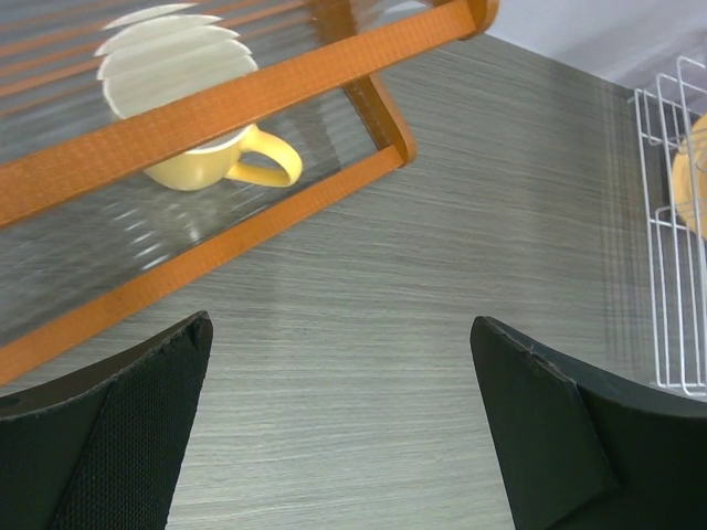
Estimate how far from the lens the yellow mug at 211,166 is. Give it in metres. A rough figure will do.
I'd say 0.26 m.
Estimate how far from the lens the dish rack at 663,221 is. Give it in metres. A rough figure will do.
Looks like 0.56 m.
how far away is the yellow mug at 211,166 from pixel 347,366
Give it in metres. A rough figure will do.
Around 0.19 m.
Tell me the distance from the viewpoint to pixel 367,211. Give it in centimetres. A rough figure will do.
Depth: 39 cm.
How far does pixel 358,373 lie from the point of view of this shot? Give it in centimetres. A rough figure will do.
Around 37 cm.
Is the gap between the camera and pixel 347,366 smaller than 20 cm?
nope
